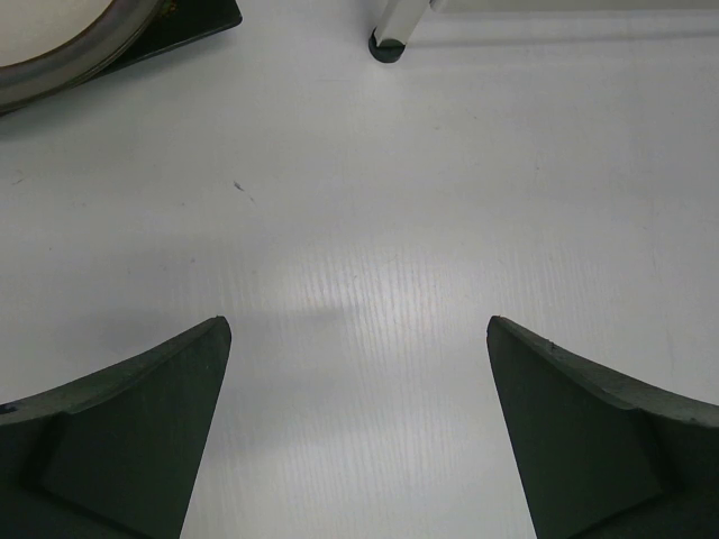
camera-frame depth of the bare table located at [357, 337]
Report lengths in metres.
approx. 0.275 metres
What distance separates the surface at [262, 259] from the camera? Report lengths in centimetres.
approx. 26.4 centimetres
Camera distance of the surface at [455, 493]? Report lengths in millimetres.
approx. 283 millimetres
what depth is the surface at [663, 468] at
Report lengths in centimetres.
approx. 6.3 centimetres
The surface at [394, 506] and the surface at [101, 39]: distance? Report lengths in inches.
approx. 12.0 inches
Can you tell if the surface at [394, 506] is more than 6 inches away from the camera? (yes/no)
yes
